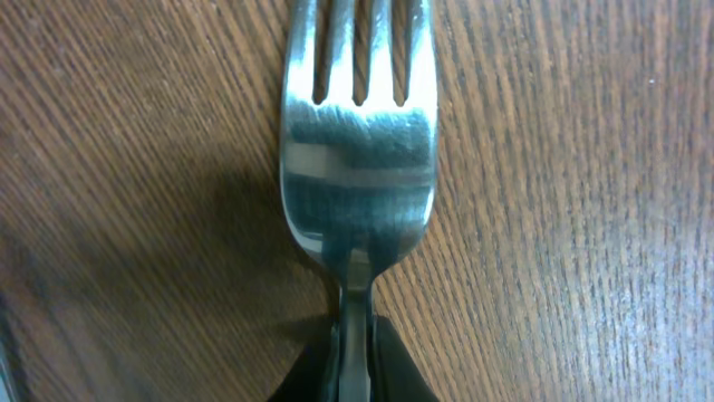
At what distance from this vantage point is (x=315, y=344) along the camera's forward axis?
74 millimetres

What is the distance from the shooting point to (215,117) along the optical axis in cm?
7.5

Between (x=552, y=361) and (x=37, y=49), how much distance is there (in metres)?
0.14

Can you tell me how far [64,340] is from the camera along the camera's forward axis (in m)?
0.10

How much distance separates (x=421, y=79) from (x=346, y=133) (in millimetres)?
18

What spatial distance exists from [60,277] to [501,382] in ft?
0.40

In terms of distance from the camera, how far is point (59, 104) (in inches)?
2.93

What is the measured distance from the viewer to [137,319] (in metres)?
0.10

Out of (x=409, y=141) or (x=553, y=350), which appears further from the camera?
(x=553, y=350)

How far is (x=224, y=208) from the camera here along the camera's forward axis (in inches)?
3.26

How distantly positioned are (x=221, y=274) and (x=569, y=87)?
3.45 inches

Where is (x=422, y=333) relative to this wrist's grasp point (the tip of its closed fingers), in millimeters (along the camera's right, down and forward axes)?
(18, 1, 1)

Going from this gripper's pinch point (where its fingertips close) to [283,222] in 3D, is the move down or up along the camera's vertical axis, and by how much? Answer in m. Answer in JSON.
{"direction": "up", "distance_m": 0.029}

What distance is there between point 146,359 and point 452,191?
96mm

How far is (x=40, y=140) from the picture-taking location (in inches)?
3.05

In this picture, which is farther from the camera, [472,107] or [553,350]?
[553,350]

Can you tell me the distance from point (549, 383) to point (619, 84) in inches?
3.20

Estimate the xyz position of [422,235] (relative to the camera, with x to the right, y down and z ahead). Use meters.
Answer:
(0.015, 0.008, 0.080)

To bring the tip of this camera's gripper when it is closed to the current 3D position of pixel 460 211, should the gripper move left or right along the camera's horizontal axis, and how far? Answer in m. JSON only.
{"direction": "right", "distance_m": 0.024}

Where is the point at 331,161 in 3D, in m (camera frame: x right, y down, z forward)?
(-0.004, -0.008, 0.073)

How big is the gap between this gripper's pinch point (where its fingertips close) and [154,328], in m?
0.05

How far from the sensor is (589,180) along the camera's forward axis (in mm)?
78

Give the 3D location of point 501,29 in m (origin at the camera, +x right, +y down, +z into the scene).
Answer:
(0.028, -0.032, 0.067)

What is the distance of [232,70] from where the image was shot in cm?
7.1
